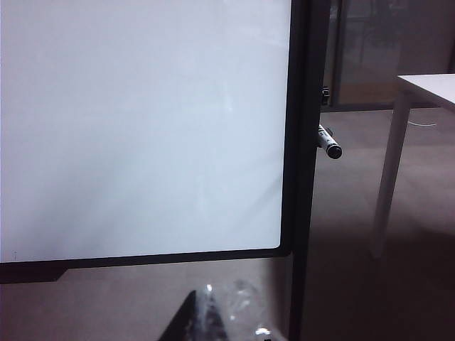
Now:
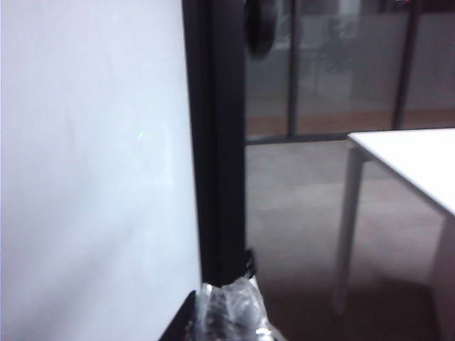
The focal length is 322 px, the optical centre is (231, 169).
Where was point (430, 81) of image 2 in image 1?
out of view
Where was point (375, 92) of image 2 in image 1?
[424, 60]
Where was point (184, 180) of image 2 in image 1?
[282, 16]
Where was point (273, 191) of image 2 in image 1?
hidden
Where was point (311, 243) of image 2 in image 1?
[351, 198]
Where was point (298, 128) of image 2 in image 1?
[341, 97]
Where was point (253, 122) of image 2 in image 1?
hidden
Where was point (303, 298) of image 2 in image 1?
[342, 242]
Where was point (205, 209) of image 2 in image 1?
[296, 40]
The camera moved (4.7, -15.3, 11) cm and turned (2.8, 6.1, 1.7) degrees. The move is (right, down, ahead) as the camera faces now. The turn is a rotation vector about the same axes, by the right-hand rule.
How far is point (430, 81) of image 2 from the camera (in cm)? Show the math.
In image 1: out of view, so can't triangulate
Estimated depth ≈ 276.5 cm
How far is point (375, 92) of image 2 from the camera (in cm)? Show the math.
In image 1: (424, 60)
Lens distortion: small
Corrected for the turn = (424, 60) rotated by (-2.8, -6.1, -1.7) degrees = (375, 78)
Shift in y = 78 − 92 = -14 px
Pixels from centre = 78 − 169 = -91 px
Depth = (focal length × move down − pixels from centre × move ahead) / shift = (322 × (-15.3) − (-91) × 11) / (-14) = (-4926.6 − (-1001)) / (-14) = -3925.6 / (-14) = 280.4 cm
